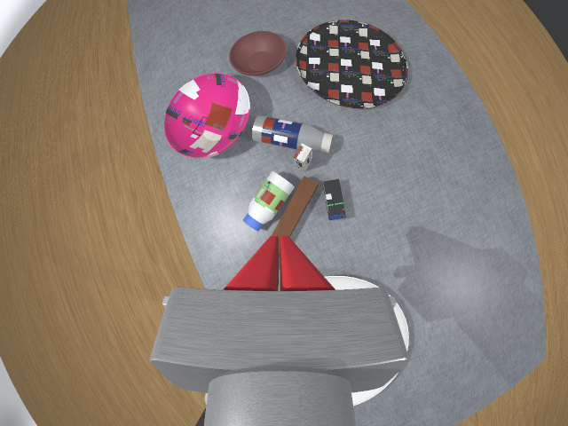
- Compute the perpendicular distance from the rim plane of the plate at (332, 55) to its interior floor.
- 1.7 centimeters.
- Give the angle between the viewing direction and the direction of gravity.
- 7°.
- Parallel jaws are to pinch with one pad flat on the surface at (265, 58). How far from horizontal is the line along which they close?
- 90°.
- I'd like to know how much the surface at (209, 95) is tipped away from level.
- 45°.
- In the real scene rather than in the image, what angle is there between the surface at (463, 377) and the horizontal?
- 0°.
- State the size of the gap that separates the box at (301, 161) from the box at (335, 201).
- 3.4 centimeters.
